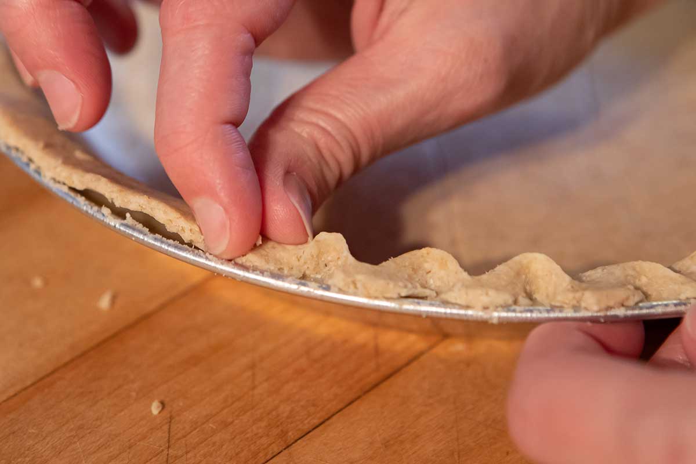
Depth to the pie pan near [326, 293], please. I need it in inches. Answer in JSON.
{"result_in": 9.9}
